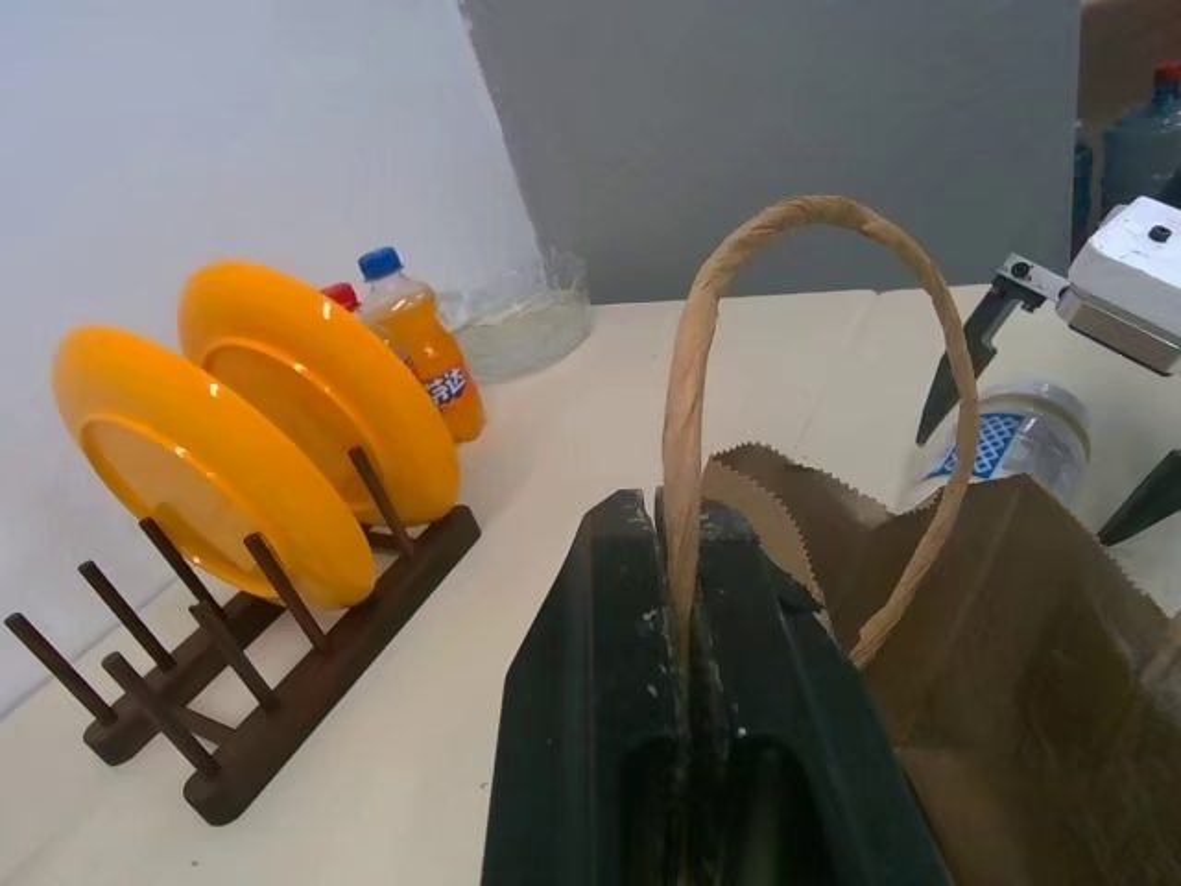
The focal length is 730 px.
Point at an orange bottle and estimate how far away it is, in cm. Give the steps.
Location: (425, 344)
Endpoints: (362, 257), (484, 420)
Size in pixels = √((484 - 362)² + (420 - 257)²) = 204 px
Actual size ≈ 14.9 cm
Distance = focal length × actual size / size in pixels = 730 × 14.9 / 204 = 53.3 cm
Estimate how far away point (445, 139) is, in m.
0.716
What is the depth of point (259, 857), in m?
0.301
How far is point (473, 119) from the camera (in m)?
0.743
